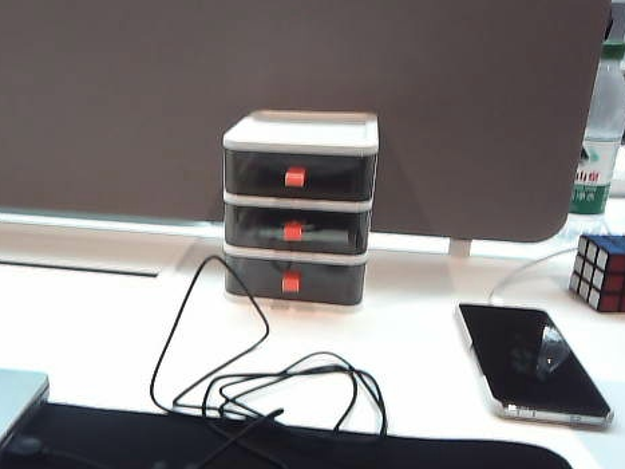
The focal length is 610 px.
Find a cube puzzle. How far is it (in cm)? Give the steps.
Position in the image: (614, 274)
Edges: (611, 312), (614, 235)
Apparent size = √((614 − 611)² + (312 − 235)²) = 77 px
Actual size ≈ 7.2 cm
Distance = focal length × actual size ÷ apparent size = 610 × 7.2 ÷ 77 = 57.0 cm
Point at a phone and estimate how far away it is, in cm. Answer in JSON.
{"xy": [533, 358], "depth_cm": 47.2}
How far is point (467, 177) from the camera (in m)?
0.659
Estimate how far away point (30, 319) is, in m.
0.546
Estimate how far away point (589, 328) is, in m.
0.537
